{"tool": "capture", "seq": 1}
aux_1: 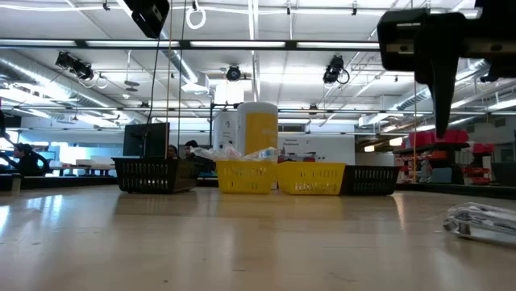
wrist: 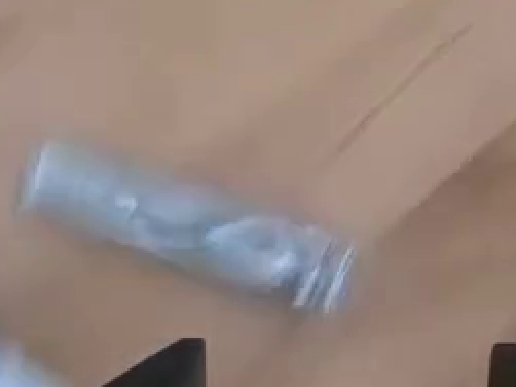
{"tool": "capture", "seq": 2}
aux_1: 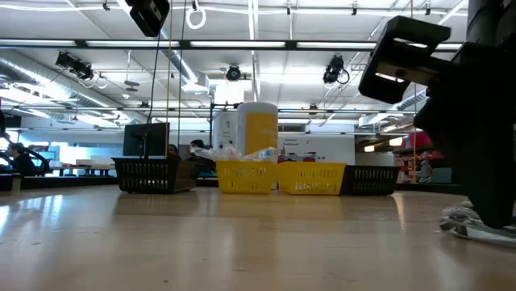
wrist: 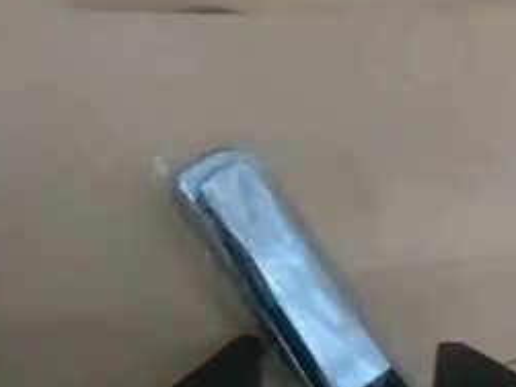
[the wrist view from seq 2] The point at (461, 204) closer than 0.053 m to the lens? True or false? False
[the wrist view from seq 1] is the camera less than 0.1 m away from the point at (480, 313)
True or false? False
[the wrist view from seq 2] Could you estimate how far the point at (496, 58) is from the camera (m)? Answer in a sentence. The range from the camera to the point at (496, 58) is 0.13 m.
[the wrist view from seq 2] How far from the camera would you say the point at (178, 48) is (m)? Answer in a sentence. The range from the camera to the point at (178, 48) is 0.11 m.
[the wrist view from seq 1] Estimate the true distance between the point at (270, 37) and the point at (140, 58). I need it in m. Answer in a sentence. The distance separating the point at (270, 37) and the point at (140, 58) is roughly 0.04 m.
